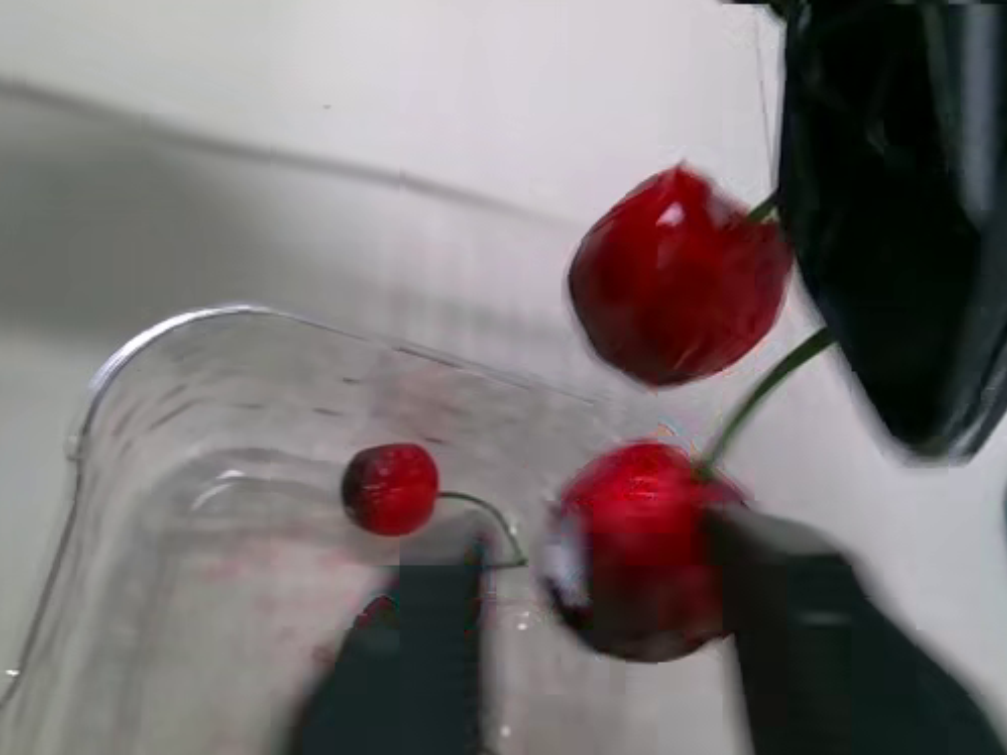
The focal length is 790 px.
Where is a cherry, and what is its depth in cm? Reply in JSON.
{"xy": [392, 479], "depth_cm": 25.0}
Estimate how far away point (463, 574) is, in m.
0.077
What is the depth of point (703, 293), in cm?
10.3
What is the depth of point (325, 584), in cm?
26.6
